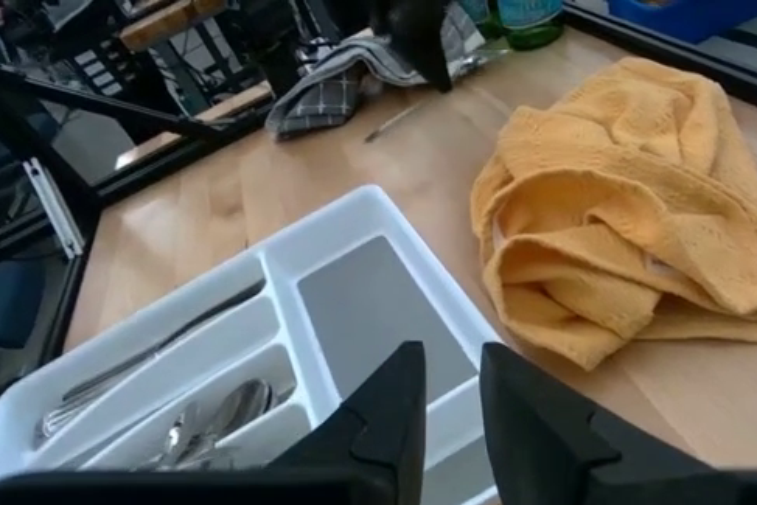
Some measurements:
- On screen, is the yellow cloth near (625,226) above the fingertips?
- Yes.
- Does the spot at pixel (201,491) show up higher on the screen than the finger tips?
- No.
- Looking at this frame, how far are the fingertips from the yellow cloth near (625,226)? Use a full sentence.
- The gap from the gripper tips to the yellow cloth is around 10.0 inches.
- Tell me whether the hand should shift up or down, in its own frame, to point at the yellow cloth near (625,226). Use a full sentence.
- For pointing at the yellow cloth near (625,226), the required vertical shift in the gripper's frame is down.
